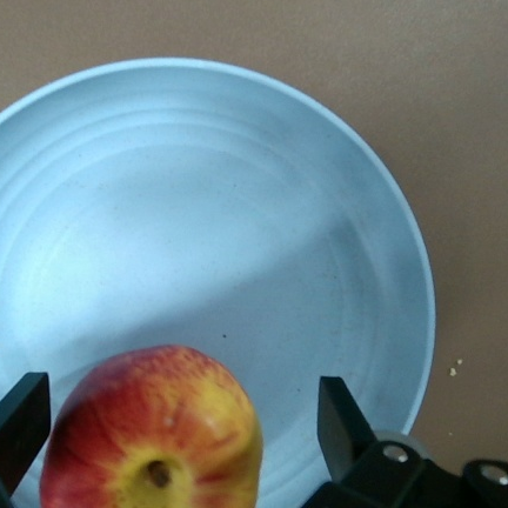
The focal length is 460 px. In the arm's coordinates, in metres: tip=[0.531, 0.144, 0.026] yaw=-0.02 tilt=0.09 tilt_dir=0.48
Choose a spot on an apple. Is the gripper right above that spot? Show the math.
Apple: at (152, 428)
Spot straight below the gripper: (185, 403)
Error right in the image ≈ -0.010 m
Error up in the image ≈ 0.006 m (measured in the arm's xy plane; from this camera angle, the point appears below the landing spot)
Image right, in the arm's axes = (cos(yaw), sin(yaw)) = (cos(-0.02), sin(-0.02)) = (1.000, -0.020)
Image up, in the arm's axes = (-sin(yaw), cos(yaw)) = (0.020, 1.000)
Move = error right × image right + error up × image up = -0.010 × (1.000, -0.020) + 0.006 × (0.020, 1.000) = (-0.010, 0.006) m
Target = tip + move = (0.531, 0.144) + (-0.010, 0.006) = (0.521, 0.150) m
Distance to move = √((-0.010)² + 0.006²) = 0.012 m
Lined up (within 0.02 m)? 0.012 < 0.02, so yes
